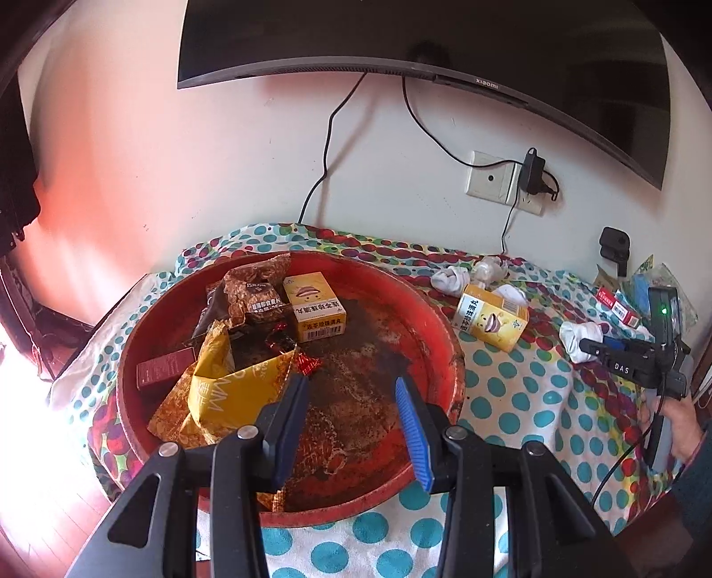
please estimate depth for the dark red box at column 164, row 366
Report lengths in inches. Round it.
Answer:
8 inches from the camera.
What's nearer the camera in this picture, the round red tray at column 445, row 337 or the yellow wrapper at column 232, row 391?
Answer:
Pretty sure it's the yellow wrapper.
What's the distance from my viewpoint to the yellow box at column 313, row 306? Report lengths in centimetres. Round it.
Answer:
28 centimetres, roughly.
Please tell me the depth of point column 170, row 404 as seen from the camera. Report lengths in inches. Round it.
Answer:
Looks like 7 inches.
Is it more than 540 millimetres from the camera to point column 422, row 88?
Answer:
no
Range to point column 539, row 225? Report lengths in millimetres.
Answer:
That's 448 millimetres.
